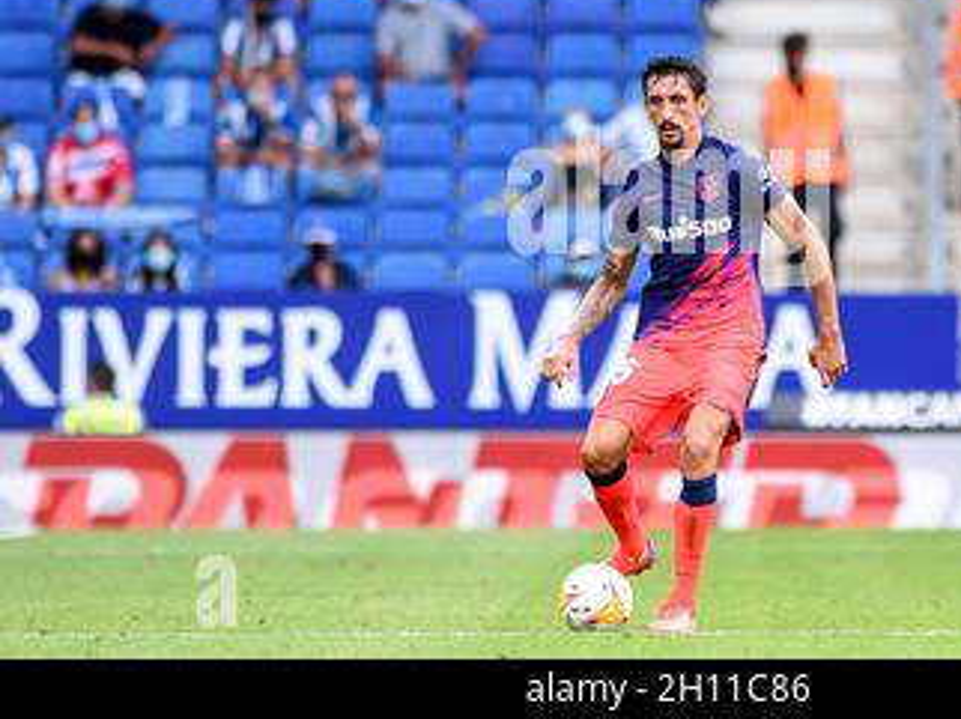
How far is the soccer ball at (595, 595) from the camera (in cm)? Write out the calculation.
Endpoints: (558, 595), (633, 595)
Real size: about 29.5 cm
Size in pixels = 633 - 558 = 75 px
Focal length: about 3470 px
Distance from the camera = focal length * real size / size in pixels = 3470 * 29.5 / 75 = 1364.9 cm
